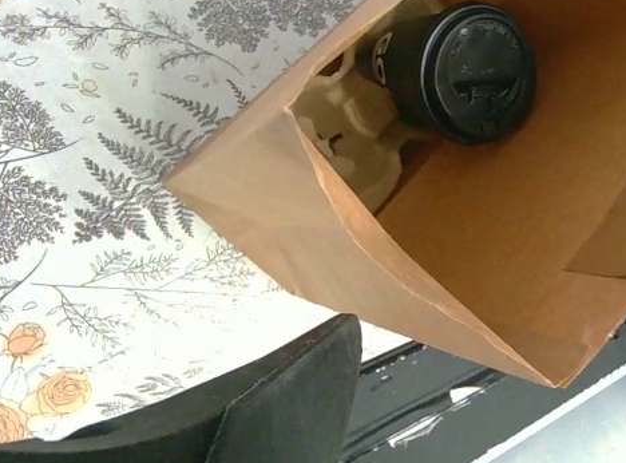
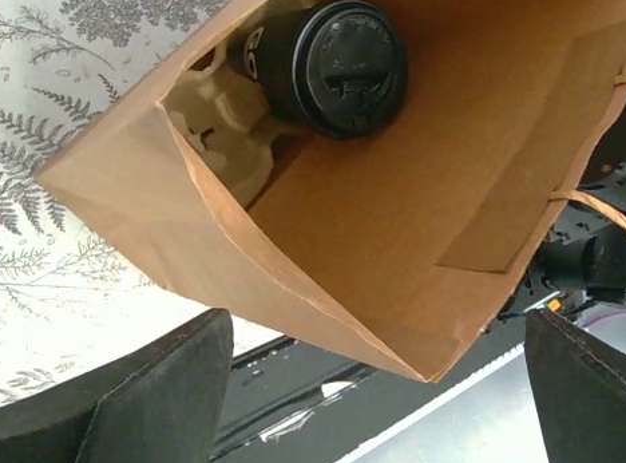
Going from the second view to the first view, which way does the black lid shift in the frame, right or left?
Right.
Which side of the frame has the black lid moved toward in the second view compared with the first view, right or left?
Left.
